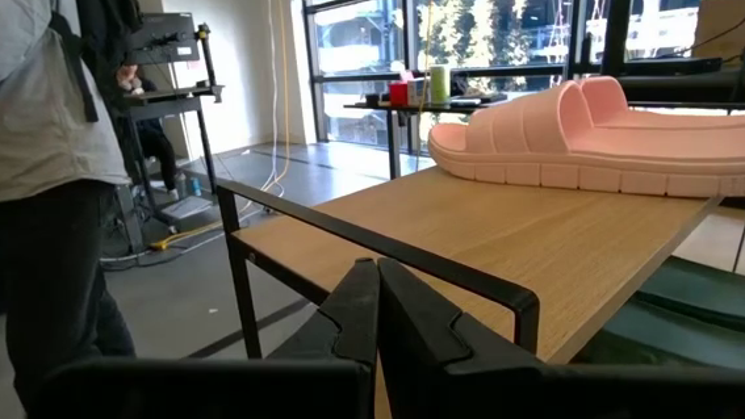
Query: Turned upside down by a half turn, would the image show the pink slide at column 534, row 142 in its left half?
Result: yes
Query: Does moving the pink slide at column 534, row 142 leftward, as the camera sees it, eat into the gap between it and the sage green rubber slide at column 703, row 292?
Result: no
Query: During a left-to-right gripper sweep in the camera's view, is the sage green rubber slide at column 703, row 292 reached before or after the gripper's present spot?
Result: after
